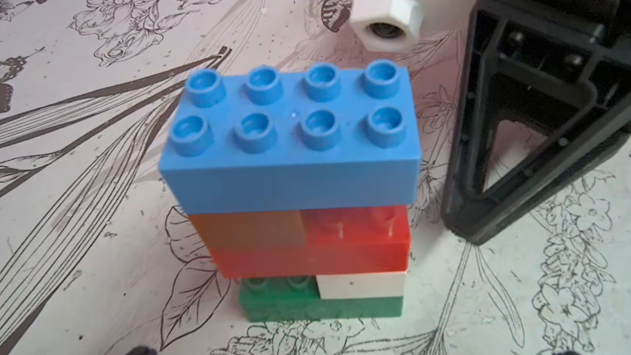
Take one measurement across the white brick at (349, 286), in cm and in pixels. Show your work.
True size ≈ 3.1 cm
Opposite edges: (318, 288), (404, 284)
Size in pixels = √((404 − 318)² + (288 − 284)²) = 86 px
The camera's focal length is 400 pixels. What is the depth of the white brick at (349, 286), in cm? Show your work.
Depth = focal length × true size ÷ size in pixels = 400 × 3.1 ÷ 86 = 14.4 cm
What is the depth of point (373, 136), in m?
0.09
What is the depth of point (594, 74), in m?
0.14
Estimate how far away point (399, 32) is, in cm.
21.6
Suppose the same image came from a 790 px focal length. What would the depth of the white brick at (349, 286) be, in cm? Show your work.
Depth = focal length × true size ÷ size in pixels = 790 × 3.1 ÷ 86 = 28.5 cm
